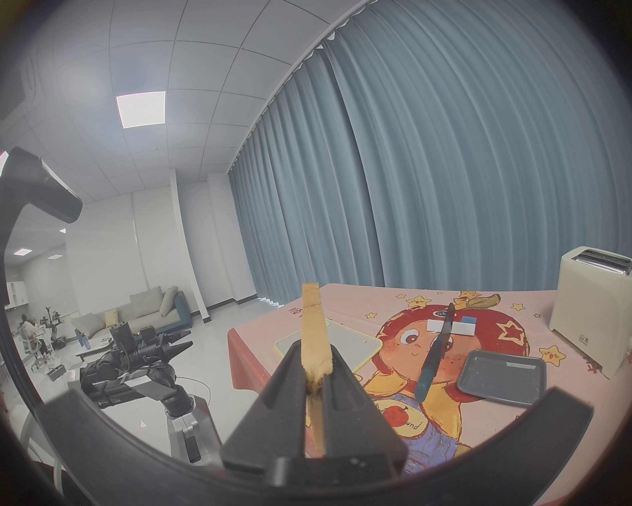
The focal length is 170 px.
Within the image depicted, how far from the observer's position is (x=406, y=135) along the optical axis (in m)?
0.871

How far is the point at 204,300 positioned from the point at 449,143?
4.301m

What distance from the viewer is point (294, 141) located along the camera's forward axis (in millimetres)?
1615

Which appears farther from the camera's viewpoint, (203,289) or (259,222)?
(203,289)

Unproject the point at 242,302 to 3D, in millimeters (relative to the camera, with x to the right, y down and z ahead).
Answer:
(-1580, 1077, 3510)

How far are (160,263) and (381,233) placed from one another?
12.733 ft

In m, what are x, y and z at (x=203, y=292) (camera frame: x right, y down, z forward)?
(-2.375, 0.841, 3.240)

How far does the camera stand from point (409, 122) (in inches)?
31.67

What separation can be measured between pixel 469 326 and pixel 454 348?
2.42 inches

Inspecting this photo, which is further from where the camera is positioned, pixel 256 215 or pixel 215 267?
pixel 215 267

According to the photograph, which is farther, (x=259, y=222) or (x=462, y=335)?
(x=259, y=222)

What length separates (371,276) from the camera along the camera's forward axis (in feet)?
4.225

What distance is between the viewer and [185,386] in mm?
1146

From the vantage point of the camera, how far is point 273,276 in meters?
2.760

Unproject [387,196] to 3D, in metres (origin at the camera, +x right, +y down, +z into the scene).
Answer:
(0.479, -0.380, 1.093)

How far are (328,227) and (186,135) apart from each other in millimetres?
2440

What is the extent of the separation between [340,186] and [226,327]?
2.559 metres

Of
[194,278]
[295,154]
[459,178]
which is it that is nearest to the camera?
[459,178]

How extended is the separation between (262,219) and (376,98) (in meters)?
2.144

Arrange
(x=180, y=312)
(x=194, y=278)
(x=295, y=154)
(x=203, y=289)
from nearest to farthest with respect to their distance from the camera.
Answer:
(x=295, y=154) < (x=180, y=312) < (x=194, y=278) < (x=203, y=289)

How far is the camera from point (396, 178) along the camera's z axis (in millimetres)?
977

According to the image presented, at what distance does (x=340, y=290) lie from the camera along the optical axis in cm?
81.0

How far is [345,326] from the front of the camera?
0.479 m
